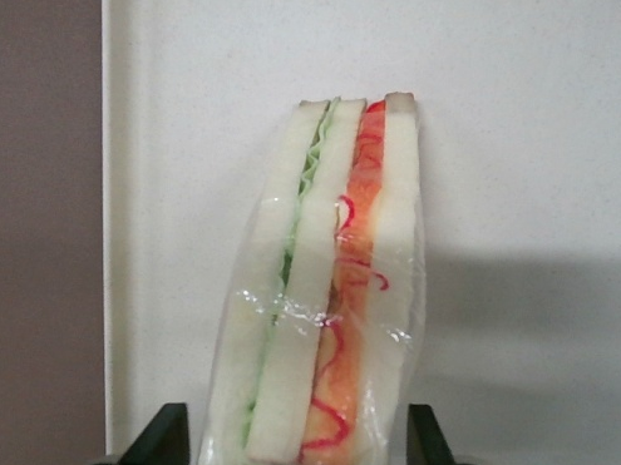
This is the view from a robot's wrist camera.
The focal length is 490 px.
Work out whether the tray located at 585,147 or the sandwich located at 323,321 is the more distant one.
tray
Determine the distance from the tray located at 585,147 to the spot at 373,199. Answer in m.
0.095
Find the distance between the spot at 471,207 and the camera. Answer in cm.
19.5
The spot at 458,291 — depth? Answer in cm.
20.0
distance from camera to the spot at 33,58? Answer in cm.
22.2
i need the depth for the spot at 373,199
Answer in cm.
15.6
